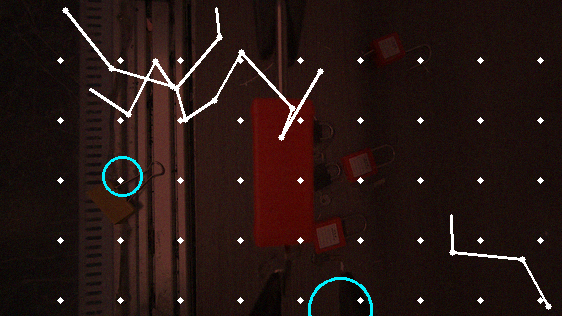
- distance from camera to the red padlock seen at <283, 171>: 3 inches
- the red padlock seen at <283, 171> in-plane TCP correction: left 0 inches; up 2 inches
